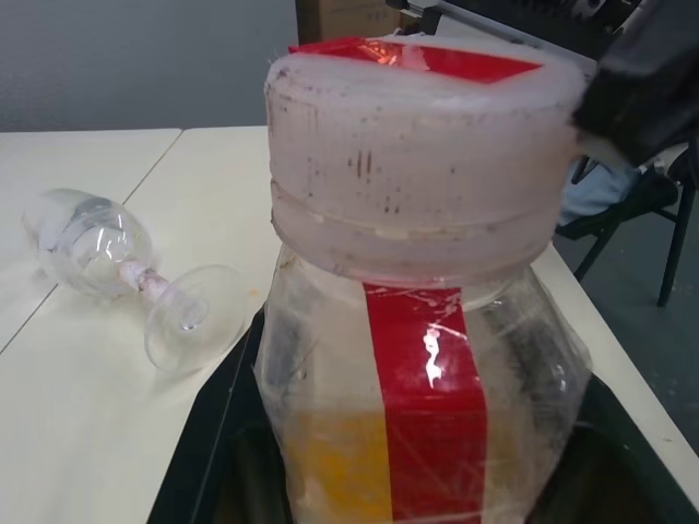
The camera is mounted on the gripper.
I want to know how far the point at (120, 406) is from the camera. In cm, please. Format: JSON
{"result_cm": 24.4}
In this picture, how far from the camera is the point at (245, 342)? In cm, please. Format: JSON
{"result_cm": 7.2}
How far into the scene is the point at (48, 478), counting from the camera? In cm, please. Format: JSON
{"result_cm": 21.3}
